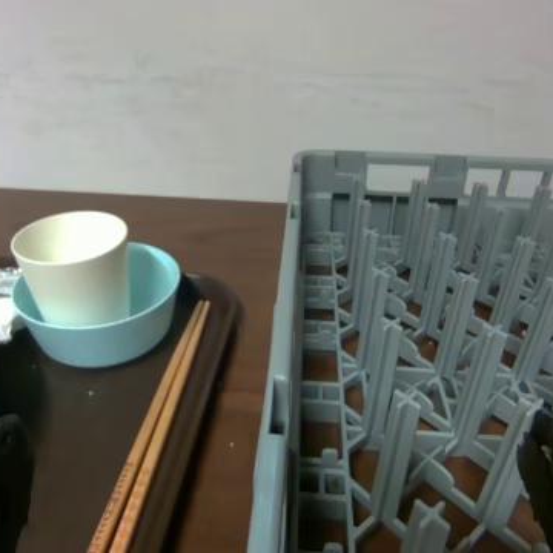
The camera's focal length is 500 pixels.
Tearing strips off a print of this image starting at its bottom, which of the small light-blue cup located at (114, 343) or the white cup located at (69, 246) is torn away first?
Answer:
the small light-blue cup
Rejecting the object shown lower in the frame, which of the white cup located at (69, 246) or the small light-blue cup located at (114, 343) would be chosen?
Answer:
the white cup
